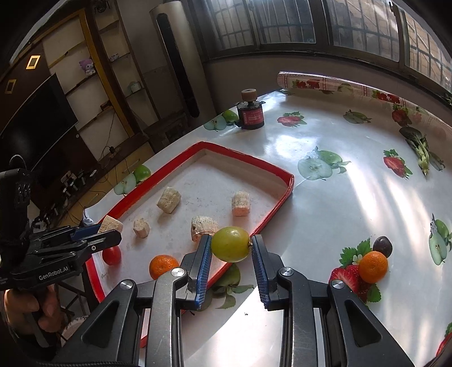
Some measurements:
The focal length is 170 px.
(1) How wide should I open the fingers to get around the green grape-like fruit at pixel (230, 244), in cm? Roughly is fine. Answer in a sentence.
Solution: Edge to edge, the green grape-like fruit at pixel (230, 244) spans 3 cm.
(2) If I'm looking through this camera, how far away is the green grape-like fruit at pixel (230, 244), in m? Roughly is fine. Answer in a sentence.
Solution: The green grape-like fruit at pixel (230, 244) has a depth from the camera of 0.11 m.
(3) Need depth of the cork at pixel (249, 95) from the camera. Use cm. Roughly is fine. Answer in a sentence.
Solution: Measured from the camera, the cork at pixel (249, 95) is 33 cm away.
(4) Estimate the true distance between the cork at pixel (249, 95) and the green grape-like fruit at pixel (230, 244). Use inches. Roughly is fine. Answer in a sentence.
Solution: The direct distance between the cork at pixel (249, 95) and the green grape-like fruit at pixel (230, 244) works out to 13 in.
